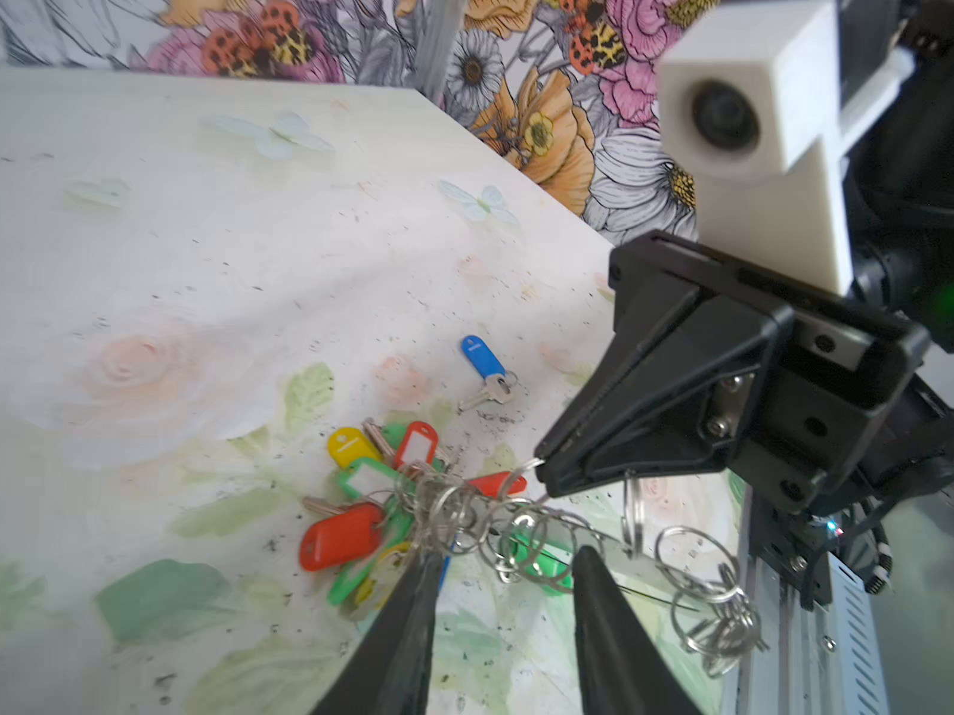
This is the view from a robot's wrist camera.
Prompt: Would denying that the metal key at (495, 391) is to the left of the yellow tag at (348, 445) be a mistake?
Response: no

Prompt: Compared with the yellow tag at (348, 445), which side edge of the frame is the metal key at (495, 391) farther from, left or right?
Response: left

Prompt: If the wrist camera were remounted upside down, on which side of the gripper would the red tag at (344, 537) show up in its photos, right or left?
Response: right

